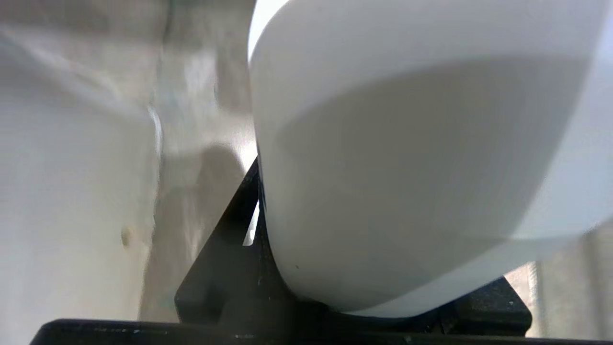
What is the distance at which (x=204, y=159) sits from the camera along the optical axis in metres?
0.329

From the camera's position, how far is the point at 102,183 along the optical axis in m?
0.243

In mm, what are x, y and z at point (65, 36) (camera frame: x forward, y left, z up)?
(345, 274, 155)

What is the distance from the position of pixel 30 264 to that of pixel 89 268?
0.049 metres

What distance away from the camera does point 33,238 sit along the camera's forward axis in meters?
0.183

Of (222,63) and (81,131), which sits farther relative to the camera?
(222,63)

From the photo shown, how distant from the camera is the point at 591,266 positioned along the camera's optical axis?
0.276 m

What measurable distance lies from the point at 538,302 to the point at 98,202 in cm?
37.7

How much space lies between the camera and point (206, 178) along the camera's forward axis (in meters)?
0.325

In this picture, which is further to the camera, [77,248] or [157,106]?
[157,106]

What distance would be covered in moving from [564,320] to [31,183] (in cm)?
41.6

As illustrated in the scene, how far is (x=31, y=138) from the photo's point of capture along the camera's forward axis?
0.596 feet

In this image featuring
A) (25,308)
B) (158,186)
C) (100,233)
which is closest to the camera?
(25,308)

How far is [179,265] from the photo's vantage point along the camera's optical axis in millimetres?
303

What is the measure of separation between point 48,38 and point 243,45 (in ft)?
0.711

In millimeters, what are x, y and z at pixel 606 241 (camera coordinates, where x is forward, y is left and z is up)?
(282, -281, -65)

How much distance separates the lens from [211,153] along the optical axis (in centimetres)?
33.1

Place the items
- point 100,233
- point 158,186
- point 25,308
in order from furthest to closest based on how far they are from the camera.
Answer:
point 158,186 > point 100,233 > point 25,308

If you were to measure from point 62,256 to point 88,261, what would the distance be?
0.99 inches

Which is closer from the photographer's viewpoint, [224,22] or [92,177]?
[92,177]

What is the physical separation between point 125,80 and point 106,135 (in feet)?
0.413

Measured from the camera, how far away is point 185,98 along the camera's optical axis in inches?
13.51

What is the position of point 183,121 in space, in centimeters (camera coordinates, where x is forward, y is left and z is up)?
(33.7, 13.6, 5.7)
